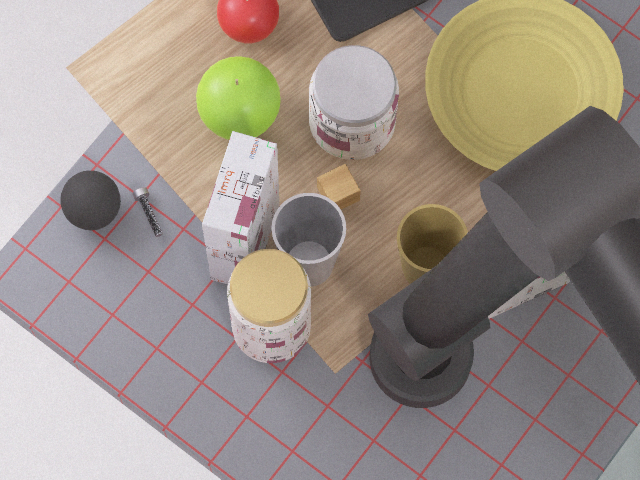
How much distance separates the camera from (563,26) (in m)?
1.923

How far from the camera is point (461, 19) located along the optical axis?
1916mm

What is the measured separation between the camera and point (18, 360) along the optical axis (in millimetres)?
2618

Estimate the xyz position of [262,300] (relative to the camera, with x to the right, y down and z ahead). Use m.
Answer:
(-0.050, 0.053, 1.708)

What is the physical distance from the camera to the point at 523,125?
6.241 feet

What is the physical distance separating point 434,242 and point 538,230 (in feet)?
2.390

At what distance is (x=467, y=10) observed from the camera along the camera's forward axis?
191.6 centimetres

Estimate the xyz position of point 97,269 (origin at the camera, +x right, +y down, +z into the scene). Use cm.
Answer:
(-21.2, 2.8, 186.1)

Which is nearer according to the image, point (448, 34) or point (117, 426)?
point (448, 34)

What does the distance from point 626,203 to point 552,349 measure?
2.332 ft

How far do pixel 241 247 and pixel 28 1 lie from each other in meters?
1.158

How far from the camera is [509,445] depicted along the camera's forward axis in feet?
5.945

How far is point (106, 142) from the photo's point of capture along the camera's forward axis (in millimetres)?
1900

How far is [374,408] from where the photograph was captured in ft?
5.978

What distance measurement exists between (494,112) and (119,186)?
37.1cm
